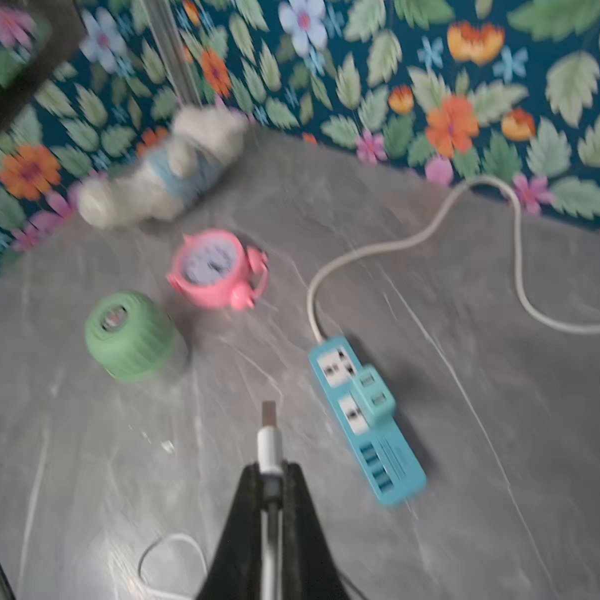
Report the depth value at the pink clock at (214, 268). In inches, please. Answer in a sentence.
Seen from the camera, the pink clock at (214, 268) lies at a depth of 19.6 in.
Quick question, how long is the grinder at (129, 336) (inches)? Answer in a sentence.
A ruler laid along the grinder at (129, 336) would read about 4.9 in.
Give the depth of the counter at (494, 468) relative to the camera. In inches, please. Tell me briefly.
The counter at (494, 468) sits 12.9 in from the camera.
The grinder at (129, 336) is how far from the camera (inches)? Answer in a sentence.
From the look of it, the grinder at (129, 336) is 14.3 in from the camera.
